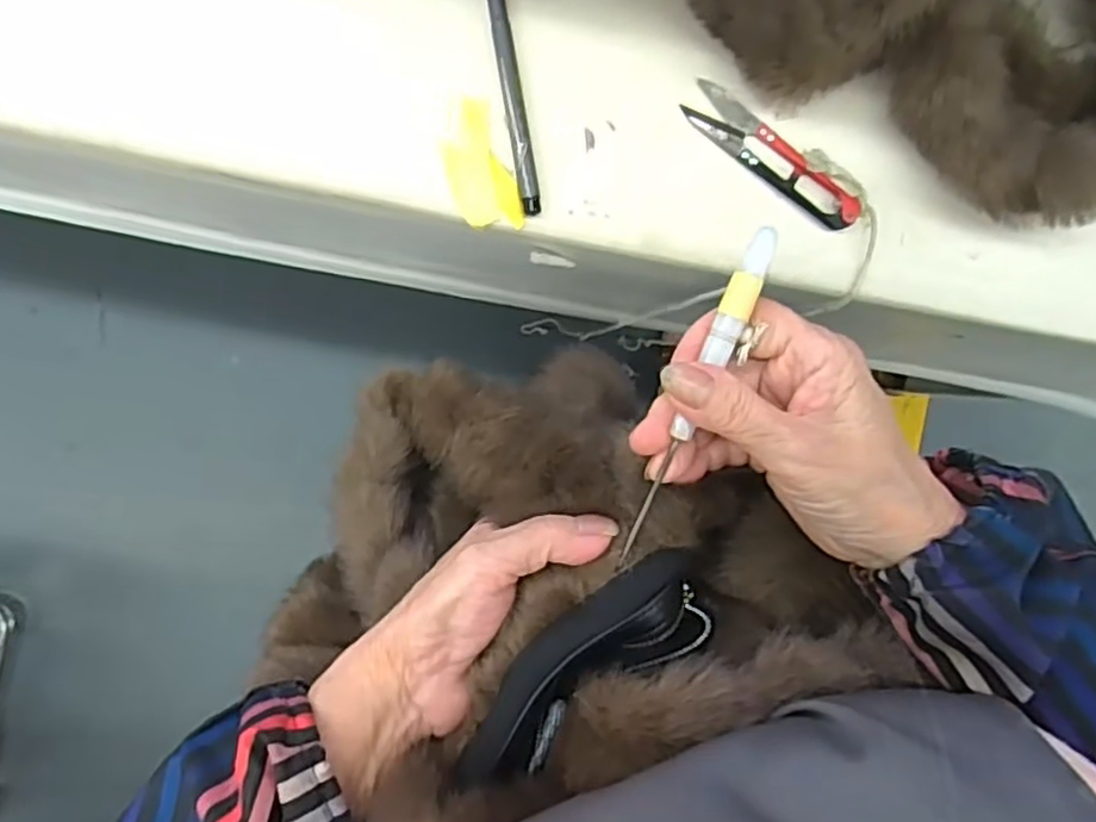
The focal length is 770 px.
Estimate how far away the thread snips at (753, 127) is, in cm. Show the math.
Edge pixels: (697, 80), (862, 213)
True span ≈ 11.0 cm
Span in pixels = √((862 − 697)² + (213 − 80)²) = 212 px
Distance = focal length × true span ÷ span in pixels = 770 × 11.0 ÷ 212 = 40.0 cm
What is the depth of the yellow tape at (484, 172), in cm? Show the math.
Edge pixels: (465, 96), (515, 229)
True span ≈ 7.3 cm
Span in pixels = √((515 − 465)² + (229 − 96)²) = 142 px
Distance = focal length × true span ÷ span in pixels = 770 × 7.3 ÷ 142 = 39.6 cm
